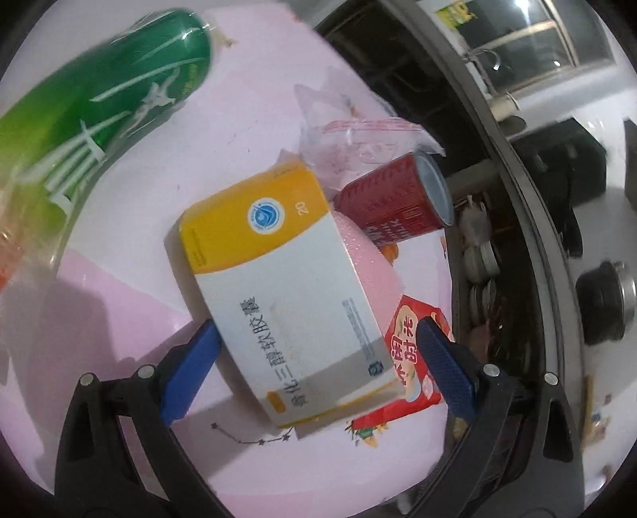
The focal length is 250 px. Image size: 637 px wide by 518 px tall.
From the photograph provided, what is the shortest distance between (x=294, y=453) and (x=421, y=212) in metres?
0.184

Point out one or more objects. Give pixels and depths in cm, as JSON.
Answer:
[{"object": "medicine box", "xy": [279, 286], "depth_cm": 10.2}]

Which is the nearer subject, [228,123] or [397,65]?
[228,123]

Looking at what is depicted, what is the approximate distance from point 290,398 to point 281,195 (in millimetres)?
95

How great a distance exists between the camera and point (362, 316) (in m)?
0.106

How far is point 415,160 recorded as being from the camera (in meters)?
0.152

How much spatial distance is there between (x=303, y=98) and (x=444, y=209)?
0.200 metres

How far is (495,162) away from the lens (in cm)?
85.2

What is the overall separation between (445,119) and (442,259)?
3.951ft

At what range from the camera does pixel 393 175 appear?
0.534 feet

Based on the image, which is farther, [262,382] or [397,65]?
[397,65]

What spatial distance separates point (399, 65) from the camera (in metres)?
0.995

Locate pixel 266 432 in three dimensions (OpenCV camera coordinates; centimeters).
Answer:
(-3.3, 10.8, 11.5)

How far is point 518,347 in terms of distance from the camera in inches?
27.65

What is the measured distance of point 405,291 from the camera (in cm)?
26.9

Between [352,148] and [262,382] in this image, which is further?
[352,148]

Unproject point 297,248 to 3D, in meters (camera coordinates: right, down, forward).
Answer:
(-0.010, -0.002, 0.103)

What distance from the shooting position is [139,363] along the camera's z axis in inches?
3.28
